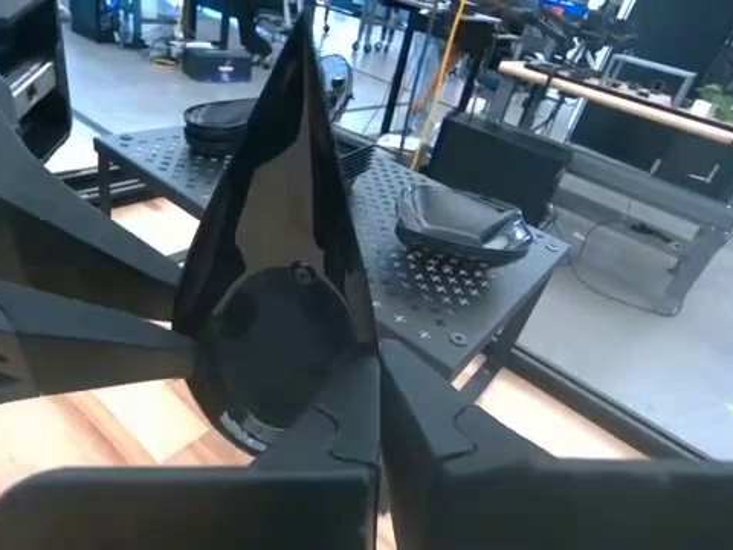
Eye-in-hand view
Quick one: depth of the teardrop plate at (280, 291)?
0.111 m
How far does the spot at pixel (593, 48) lie from the point of view of this shot?
2.465 m
Based on this photo, what's the distance between the teardrop plate at (280, 291) and the spot at pixel (513, 239)?
0.240 m
Which object, the spot at pixel (513, 239) or the spot at pixel (271, 291), has more distance to the camera?
The spot at pixel (513, 239)
Could you estimate how much farther the spot at pixel (564, 306) is from the camera than the spot at pixel (109, 324)?
2.119 m
Can you tell me whether the spot at pixel (222, 310) or the spot at pixel (471, 45) is closer to the camera?
The spot at pixel (222, 310)
